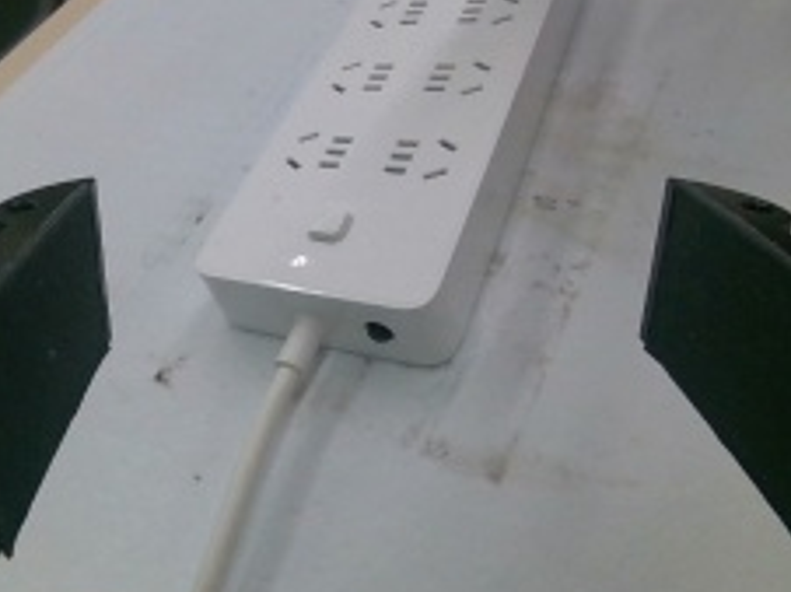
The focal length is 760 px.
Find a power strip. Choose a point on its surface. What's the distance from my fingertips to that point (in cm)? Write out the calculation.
Where the fingertips would meet: pixel (377, 260), depth ≈ 11.2 cm
Power strip: pixel (351, 243), depth ≈ 23.4 cm
Ahead = object depth - fingertip depth = 23.4 - 11.2 = 12.2 cm
Right of the fingertips ≈ 0.4 cm
Down from the fingertips ≈ 0.2 cm
Total distance = √(ahead² + right² + down²) = √(12.2² + 0.4² + 0.2²) = 12.2 cm
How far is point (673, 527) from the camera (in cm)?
17.5
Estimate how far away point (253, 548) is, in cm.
20.5
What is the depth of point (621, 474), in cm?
18.7
